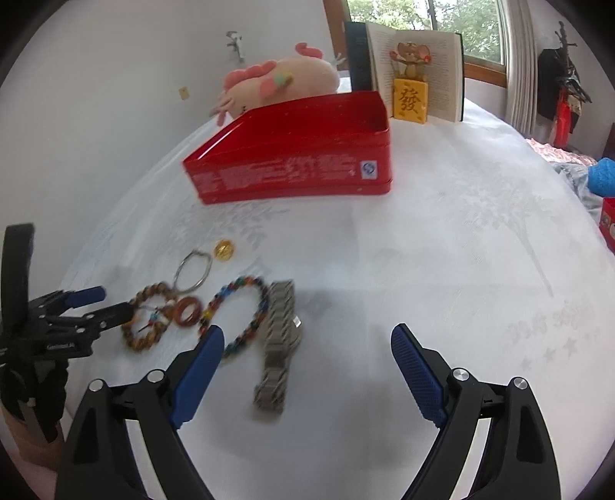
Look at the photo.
Out of the spot at (159, 199) and the spot at (138, 153), closest to the camera is the spot at (159, 199).
The estimated depth of the spot at (162, 322) from the camera is 7 in.
From the lens, the spot at (141, 200) is about 16 in away.
The spot at (138, 153) and the spot at (481, 357) sit about 60 in from each other.
The spot at (388, 169) lies at roughly 8 in from the camera.
The camera sees the spot at (426, 190) at a depth of 9 in.
From the lens, the spot at (481, 357) is about 4 in away.
